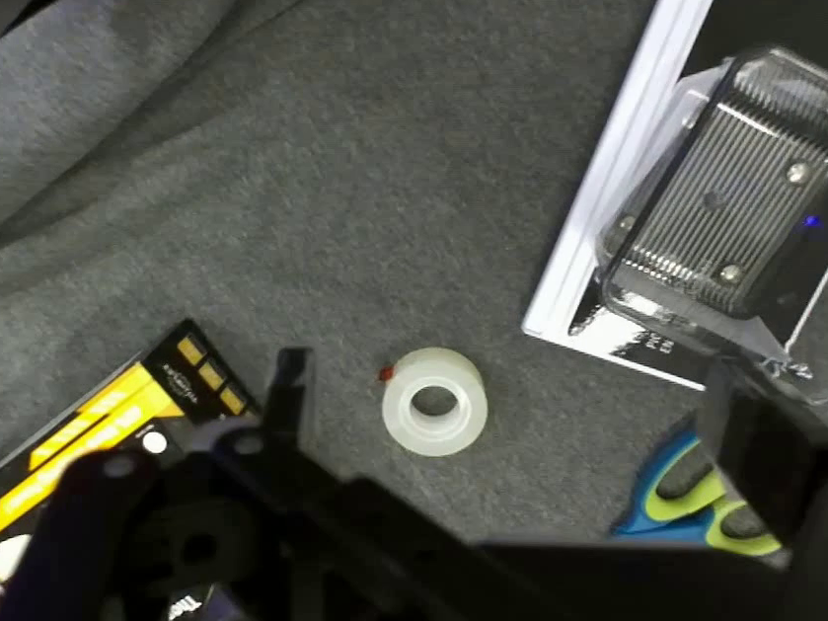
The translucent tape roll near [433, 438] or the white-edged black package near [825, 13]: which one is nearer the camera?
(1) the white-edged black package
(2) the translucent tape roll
1
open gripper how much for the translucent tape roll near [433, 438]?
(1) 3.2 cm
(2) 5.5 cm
2
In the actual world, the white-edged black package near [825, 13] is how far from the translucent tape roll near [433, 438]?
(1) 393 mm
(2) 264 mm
2
